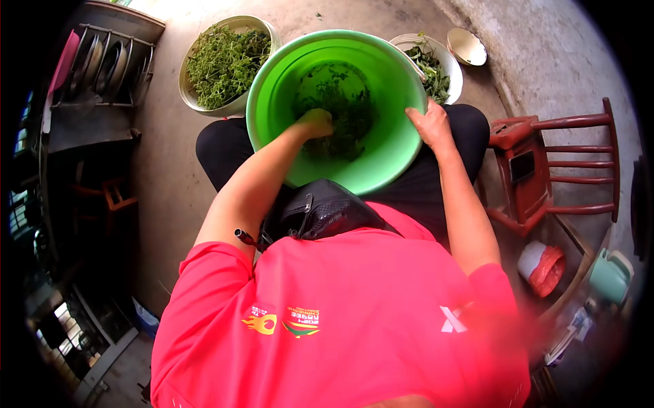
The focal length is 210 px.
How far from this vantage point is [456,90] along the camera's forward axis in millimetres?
455

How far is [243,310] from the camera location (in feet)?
0.52

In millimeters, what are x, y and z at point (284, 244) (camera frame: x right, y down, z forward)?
(-53, 43, 240)

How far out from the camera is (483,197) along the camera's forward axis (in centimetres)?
70.1

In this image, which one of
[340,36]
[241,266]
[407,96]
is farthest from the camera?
[407,96]

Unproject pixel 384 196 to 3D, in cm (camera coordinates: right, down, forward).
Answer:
(11.2, -2.3, 41.7)

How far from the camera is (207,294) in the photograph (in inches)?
6.18

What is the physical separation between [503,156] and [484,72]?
1.501 ft

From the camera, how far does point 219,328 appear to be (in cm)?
13.3

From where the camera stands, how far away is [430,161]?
1.349 feet

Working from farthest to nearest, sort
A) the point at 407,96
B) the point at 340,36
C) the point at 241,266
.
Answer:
1. the point at 407,96
2. the point at 340,36
3. the point at 241,266

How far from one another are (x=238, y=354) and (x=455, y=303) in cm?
21.6

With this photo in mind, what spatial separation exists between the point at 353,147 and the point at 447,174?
273mm

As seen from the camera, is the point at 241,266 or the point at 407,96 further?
the point at 407,96

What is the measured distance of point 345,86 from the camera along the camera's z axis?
55.8cm

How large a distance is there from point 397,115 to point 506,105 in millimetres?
713

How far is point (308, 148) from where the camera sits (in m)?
0.52

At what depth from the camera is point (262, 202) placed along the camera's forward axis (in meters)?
0.29

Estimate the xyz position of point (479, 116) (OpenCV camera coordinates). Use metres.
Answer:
(0.335, -0.204, 0.343)

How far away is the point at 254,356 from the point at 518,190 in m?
0.77

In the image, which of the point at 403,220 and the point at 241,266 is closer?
the point at 241,266

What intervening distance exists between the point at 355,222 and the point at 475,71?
89.9 cm
